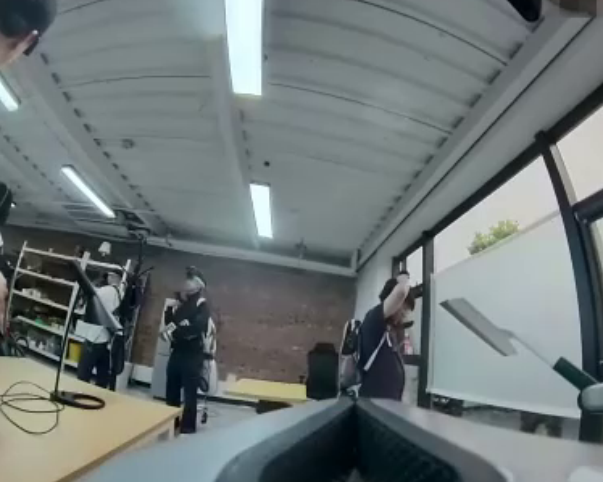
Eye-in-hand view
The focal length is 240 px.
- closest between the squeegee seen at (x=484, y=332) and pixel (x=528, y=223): the squeegee seen at (x=484, y=332)
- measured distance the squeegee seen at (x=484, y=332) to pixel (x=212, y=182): 3.10 meters
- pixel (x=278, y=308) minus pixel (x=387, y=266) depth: 0.54 meters
